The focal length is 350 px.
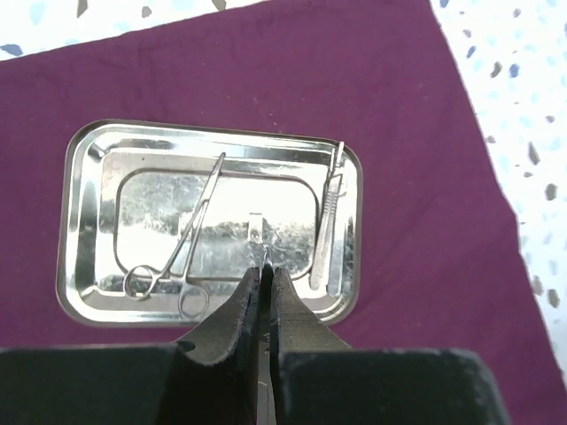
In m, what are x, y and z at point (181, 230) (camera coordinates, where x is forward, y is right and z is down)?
(0.293, -0.092, 0.013)

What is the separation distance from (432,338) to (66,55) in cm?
41.1

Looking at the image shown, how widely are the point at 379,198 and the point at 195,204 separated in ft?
0.56

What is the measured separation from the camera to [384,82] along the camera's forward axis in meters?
0.33

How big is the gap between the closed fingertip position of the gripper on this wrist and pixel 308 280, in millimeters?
167

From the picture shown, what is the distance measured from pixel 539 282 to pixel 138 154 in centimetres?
41.1

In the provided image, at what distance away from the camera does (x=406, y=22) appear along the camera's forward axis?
0.34 metres

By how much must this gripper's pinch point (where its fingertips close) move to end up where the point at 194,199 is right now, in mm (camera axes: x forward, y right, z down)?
(147, -73, -38)

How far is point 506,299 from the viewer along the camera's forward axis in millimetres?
347

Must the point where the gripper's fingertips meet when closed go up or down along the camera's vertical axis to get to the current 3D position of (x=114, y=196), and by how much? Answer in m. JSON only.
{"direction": "up", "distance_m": 0.040}

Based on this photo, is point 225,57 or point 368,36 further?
point 368,36

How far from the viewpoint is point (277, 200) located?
1.013 feet

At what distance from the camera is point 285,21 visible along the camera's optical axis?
0.32 meters

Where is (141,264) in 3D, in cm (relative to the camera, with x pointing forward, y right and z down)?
(28.5, -12.3, 4.1)

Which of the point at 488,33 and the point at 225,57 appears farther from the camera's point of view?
the point at 488,33

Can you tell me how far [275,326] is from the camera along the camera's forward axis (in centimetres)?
8.5

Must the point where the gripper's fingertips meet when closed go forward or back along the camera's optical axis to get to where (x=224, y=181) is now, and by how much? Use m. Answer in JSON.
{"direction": "forward", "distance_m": 0.153}

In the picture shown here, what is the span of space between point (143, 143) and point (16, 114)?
99 mm

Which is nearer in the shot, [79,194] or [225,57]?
[79,194]

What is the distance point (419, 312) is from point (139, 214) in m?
0.27

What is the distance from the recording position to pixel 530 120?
1.192 feet

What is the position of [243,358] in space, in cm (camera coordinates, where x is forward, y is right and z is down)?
(6.3, -0.8, 2.6)

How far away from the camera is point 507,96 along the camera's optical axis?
14.15 inches

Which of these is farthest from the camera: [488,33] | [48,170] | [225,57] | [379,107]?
[488,33]

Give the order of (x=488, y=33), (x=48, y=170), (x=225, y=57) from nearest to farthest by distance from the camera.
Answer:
(x=48, y=170) → (x=225, y=57) → (x=488, y=33)

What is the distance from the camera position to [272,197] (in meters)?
0.31

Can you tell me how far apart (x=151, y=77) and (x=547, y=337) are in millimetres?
462
